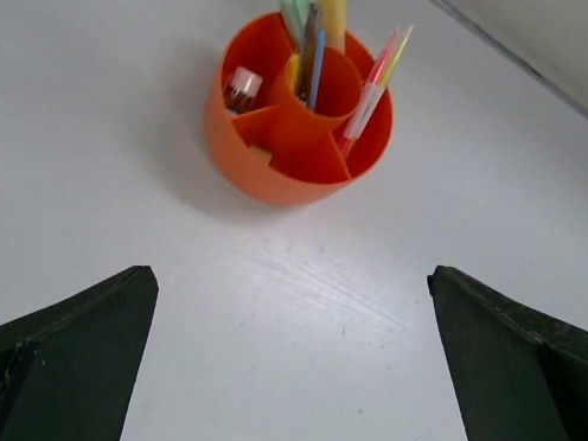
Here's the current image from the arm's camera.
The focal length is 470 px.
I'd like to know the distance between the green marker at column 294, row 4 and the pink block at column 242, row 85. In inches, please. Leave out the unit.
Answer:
2.9
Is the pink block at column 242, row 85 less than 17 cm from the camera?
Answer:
No.
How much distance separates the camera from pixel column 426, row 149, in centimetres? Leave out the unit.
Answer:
51.8
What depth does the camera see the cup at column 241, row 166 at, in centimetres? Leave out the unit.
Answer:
36.2
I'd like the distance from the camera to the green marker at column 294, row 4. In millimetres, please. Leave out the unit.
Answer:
350
